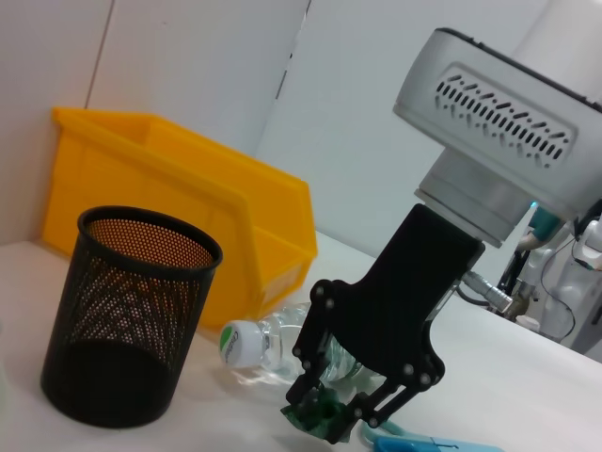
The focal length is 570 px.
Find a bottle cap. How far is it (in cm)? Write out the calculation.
Location: (241, 338)
Edge pixels: (241, 321), (241, 367)
Apparent size = 367 - 321 = 46 px
Real size ≈ 3.0 cm
Depth = focal length * real size / apparent size = 570 * 3.0 / 46 = 37.2 cm
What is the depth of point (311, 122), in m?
0.86
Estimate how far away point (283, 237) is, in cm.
55.6
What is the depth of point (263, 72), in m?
0.80
